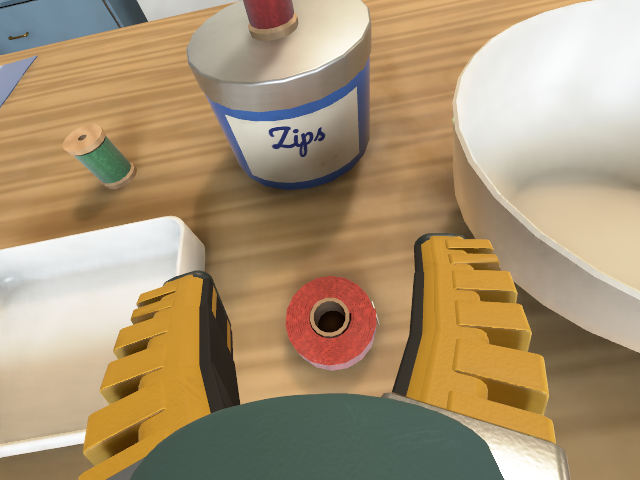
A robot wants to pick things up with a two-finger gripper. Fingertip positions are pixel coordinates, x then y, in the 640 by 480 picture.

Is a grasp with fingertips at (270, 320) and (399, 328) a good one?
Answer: Yes

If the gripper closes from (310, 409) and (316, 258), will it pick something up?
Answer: Yes

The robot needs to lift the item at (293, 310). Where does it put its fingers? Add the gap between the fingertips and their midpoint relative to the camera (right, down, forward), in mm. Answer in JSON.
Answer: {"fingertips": [[274, 345], [389, 304]], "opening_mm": 71, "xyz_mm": [7, 49, 180]}

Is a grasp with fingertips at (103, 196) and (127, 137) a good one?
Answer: Yes

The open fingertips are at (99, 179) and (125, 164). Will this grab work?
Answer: No

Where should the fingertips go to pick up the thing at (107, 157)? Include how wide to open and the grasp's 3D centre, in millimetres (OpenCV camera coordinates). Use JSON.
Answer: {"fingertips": [[81, 184], [136, 147]], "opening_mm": 54, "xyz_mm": [-184, -65, 269]}

